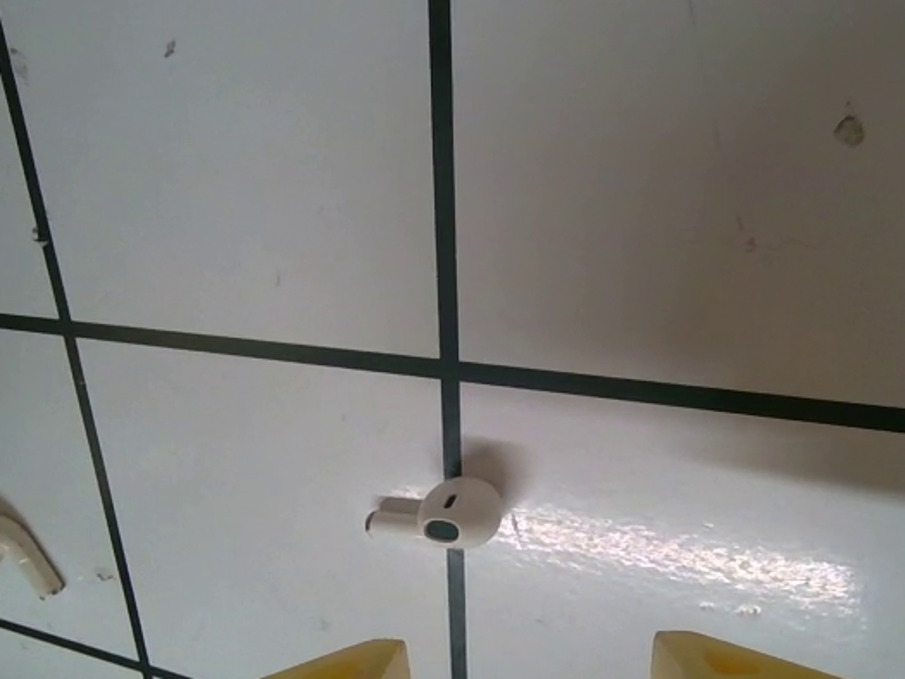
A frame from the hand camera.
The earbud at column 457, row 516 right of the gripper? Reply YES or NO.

NO

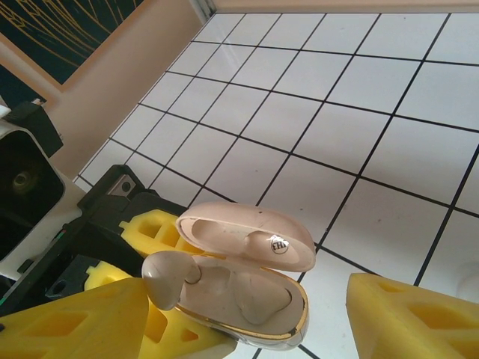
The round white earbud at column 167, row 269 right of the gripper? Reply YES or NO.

NO

